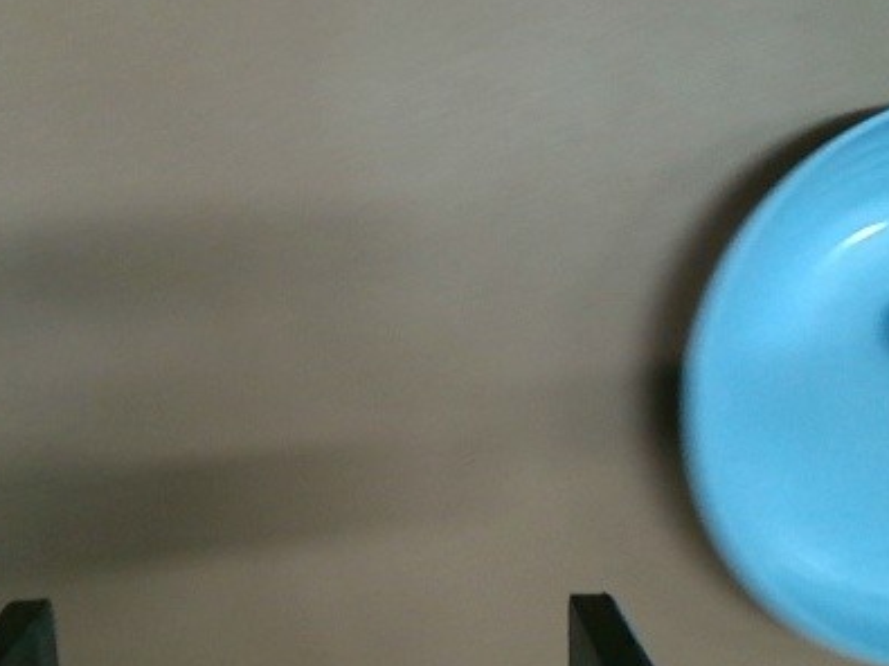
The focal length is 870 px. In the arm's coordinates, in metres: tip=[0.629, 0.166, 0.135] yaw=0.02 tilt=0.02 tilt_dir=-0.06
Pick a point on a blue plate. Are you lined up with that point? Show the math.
Blue plate: at (885, 399)
Spot straight below the gripper: (329, 417)
Error right in the image ~ 0.197 m
Error up in the image ~ 0.003 m
Image right, in the arm's axes = (cos(yaw), sin(yaw)) = (cos(0.02), sin(0.02)) = (1.000, 0.020)
Image up, in the arm's axes = (-sin(yaw), cos(yaw)) = (-0.020, 1.000)
Move = error right * image right + error up * image up = 0.197 * (1.000, 0.020) + 0.003 * (-0.020, 1.000) = (0.197, 0.007) m
New position = tip + move = (0.629, 0.166) + (0.197, 0.007) = (0.826, 0.173) m
Length of the move = sqrt(0.197**2 + 0.007**2) = 0.197 m
Lined up (within 0.02 m)? 0.197 >= 0.02, so no
